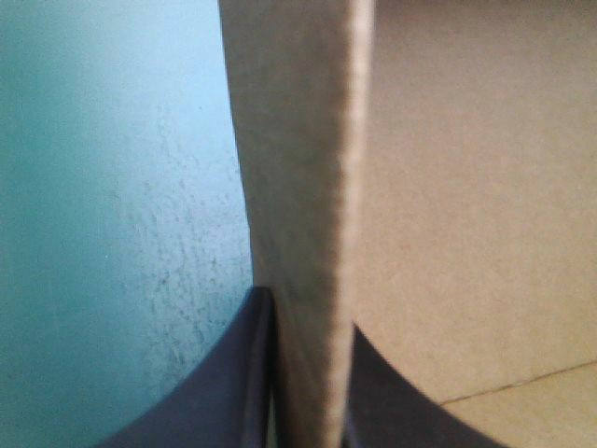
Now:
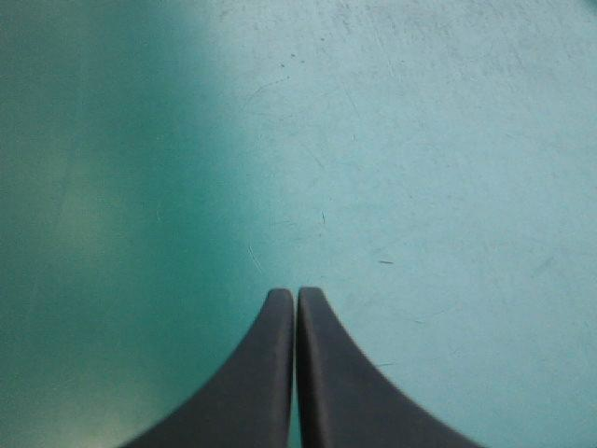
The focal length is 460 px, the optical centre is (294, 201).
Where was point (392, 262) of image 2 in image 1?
out of view
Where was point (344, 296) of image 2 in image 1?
out of view
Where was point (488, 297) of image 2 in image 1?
out of view
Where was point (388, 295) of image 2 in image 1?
out of view
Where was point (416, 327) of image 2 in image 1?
out of view
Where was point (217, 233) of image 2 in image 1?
out of view
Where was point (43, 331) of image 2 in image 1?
out of view
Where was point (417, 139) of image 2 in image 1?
out of view
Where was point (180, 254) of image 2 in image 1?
out of view
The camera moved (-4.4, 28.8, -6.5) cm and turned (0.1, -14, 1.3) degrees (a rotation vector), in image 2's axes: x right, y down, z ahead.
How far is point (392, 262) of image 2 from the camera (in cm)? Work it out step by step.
In image 1: out of view, so can't triangulate
Depth ≈ 30.6 cm
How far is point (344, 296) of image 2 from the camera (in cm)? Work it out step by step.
In image 1: out of view, so can't triangulate
Depth ≈ 29.7 cm
